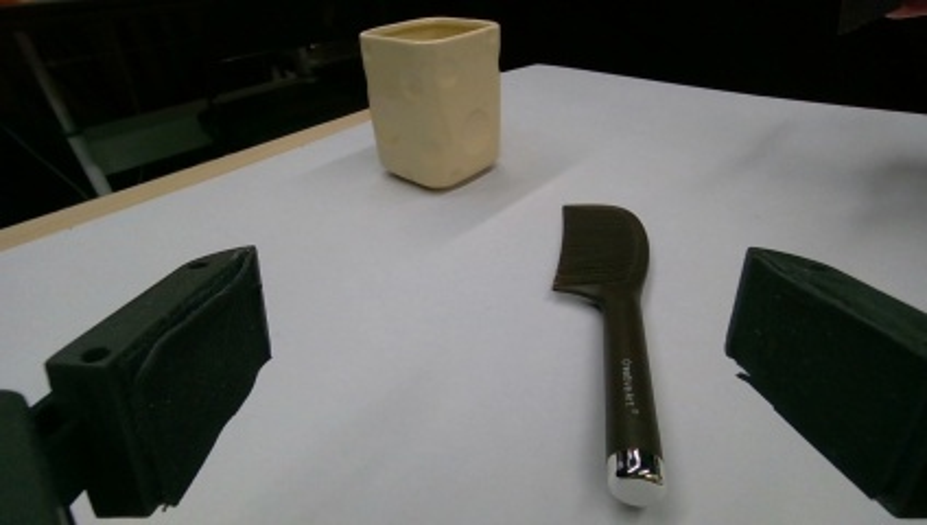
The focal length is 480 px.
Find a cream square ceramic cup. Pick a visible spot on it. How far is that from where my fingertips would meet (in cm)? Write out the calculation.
Where the fingertips would meet: pixel (504, 294), depth ≈ 11.4 cm
Cream square ceramic cup: pixel (429, 55), depth ≈ 30.6 cm
Forward = object depth - fingertip depth = 30.6 - 11.4 = 19.2 cm
Right of the fingertips ≈ -3.2 cm
Down from the fingertips ≈ -14.1 cm
Straight-line distance = √(forward² + right² + down²) = √(19.2² + (-3.2)² + (-14.1)²) = 24.0 cm
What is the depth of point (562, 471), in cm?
17.8
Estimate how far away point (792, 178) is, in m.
0.37
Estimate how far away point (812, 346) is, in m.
0.07
